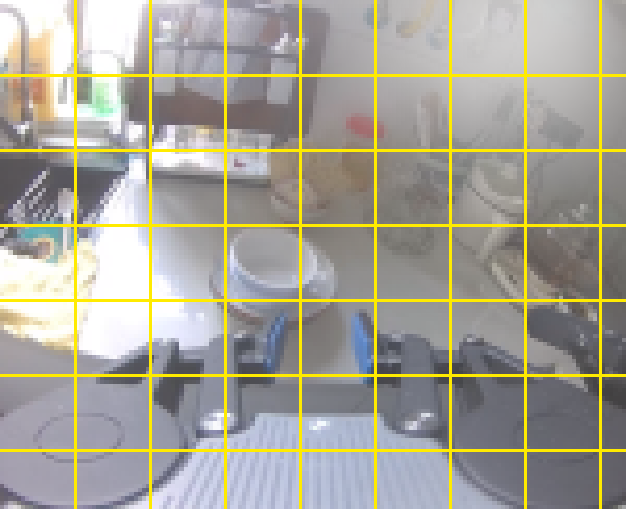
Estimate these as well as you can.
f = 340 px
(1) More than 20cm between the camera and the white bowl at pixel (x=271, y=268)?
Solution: yes
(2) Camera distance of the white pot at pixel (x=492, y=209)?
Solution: Looking through the camera, the white pot at pixel (x=492, y=209) is about 67.6cm away.
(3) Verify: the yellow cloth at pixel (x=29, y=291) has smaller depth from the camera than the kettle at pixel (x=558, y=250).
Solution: yes
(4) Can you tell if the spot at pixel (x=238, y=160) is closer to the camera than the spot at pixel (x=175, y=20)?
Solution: no
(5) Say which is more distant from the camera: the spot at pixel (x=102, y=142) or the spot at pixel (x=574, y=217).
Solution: Of the two, the spot at pixel (x=102, y=142) and the spot at pixel (x=574, y=217), the farther is the spot at pixel (x=102, y=142).
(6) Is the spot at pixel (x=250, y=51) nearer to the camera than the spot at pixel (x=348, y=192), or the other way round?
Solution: Of the spot at pixel (x=348, y=192) and the spot at pixel (x=250, y=51), the lower depth value goes to the spot at pixel (x=250, y=51).
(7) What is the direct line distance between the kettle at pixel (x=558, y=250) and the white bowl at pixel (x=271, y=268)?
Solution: The kettle at pixel (x=558, y=250) and the white bowl at pixel (x=271, y=268) are 59.5cm apart.
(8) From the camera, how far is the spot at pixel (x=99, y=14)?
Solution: From the viewpoint of this photo, the spot at pixel (x=99, y=14) is 61.5cm away.
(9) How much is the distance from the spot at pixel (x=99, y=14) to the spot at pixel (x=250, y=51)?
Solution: Between the spot at pixel (x=99, y=14) and the spot at pixel (x=250, y=51), the distance is 55.5cm.
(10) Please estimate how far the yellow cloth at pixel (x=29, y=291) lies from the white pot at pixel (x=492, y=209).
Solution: A straight line from the yellow cloth at pixel (x=29, y=291) to the white pot at pixel (x=492, y=209) would be 88.8cm long.
